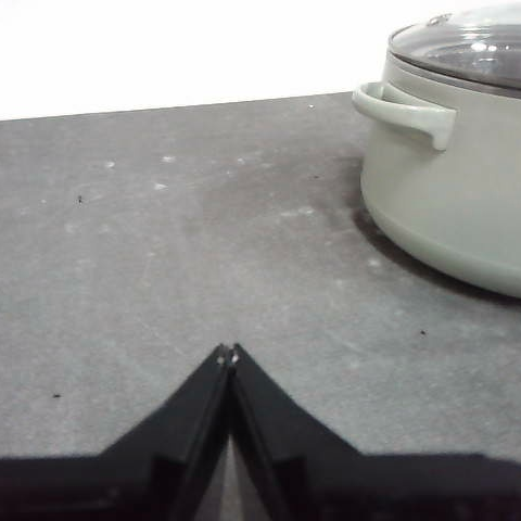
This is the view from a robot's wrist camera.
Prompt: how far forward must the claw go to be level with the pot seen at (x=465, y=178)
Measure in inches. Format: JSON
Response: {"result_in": 6.8}

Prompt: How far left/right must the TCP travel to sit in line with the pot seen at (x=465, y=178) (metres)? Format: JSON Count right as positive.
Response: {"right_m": 0.138}

